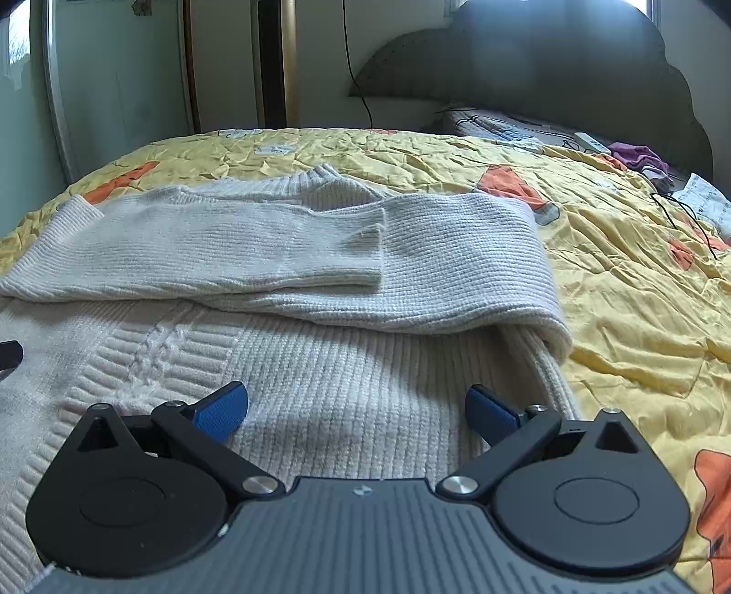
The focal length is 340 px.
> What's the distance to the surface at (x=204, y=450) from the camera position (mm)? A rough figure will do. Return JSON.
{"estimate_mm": 66}
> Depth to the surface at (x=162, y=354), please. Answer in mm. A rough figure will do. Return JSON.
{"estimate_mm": 166}
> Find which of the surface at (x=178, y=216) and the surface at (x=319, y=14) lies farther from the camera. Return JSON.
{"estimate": "surface at (x=319, y=14)"}
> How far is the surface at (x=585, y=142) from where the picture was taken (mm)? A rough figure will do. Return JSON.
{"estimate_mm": 856}
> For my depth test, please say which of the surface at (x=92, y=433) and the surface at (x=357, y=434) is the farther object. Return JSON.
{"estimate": "surface at (x=357, y=434)"}
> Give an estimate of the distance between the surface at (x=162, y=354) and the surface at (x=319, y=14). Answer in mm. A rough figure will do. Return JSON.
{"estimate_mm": 1431}
